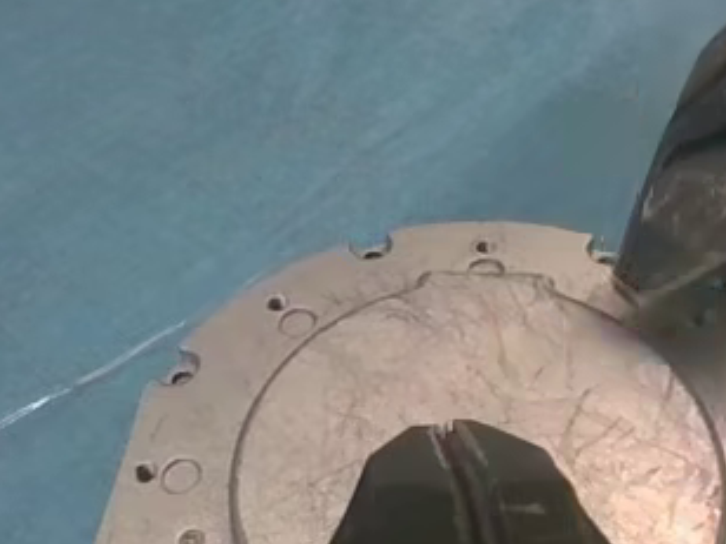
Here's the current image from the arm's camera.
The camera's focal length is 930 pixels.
Operator: More than 20 inches between the camera and the spot at (x=57, y=12)? Yes or no?
Robot: no
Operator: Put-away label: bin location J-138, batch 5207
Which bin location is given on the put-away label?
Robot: The bin location on the label is J-138.
Operator: Taking the spot at (x=408, y=352) as the reference, how far behind it is the spot at (x=571, y=8) in depth? Tell me briefly.
Robot: Around 5.1 inches, I think.
Operator: From where the camera sits, does the spot at (x=404, y=116) lie nearer than the spot at (x=168, y=460)? Yes or no?
Robot: no
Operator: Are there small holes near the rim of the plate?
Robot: Yes, there are several.
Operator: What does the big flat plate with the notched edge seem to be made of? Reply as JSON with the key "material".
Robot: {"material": "metal"}
Operator: Work out how far the spot at (x=503, y=361) is from the camera's viewpoint. Tell me briefly.
Robot: About 4.7 inches from the camera.
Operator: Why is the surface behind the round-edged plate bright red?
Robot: It isn't red; it's blue.
